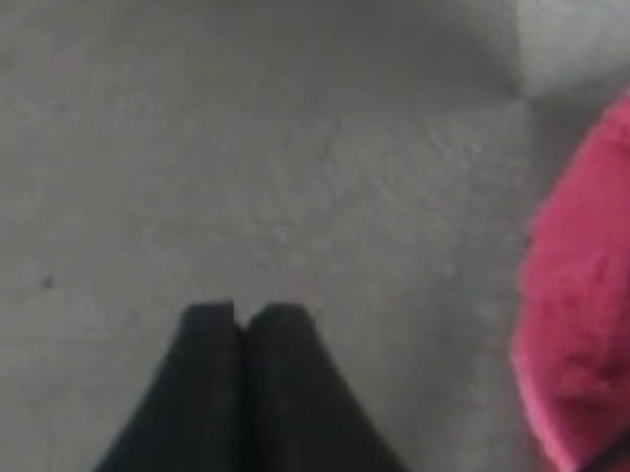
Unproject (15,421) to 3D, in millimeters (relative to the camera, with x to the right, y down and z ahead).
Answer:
(-41, 25, 160)

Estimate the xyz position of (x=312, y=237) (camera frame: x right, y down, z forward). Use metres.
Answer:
(0.000, 0.000, 0.165)

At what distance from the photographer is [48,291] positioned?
16.7 centimetres

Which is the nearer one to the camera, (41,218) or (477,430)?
(477,430)

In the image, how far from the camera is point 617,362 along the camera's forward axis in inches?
5.33

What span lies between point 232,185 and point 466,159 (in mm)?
34

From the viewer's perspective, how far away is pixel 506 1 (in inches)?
6.93

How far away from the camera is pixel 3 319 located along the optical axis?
0.546ft

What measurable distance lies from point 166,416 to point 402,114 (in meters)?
0.086

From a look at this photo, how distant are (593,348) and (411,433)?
2.7 centimetres

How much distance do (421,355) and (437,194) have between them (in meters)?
0.023

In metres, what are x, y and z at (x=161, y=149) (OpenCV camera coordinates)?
(-0.023, -0.013, 0.175)

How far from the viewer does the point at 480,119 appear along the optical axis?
16.8 centimetres

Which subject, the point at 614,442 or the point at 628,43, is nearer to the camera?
the point at 614,442

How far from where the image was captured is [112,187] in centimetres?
17.3

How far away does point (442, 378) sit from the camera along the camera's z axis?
0.504ft

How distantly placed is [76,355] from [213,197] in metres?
0.029

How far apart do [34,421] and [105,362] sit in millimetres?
12

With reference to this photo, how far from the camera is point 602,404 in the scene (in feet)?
0.441

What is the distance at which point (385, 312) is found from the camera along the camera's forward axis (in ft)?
0.519
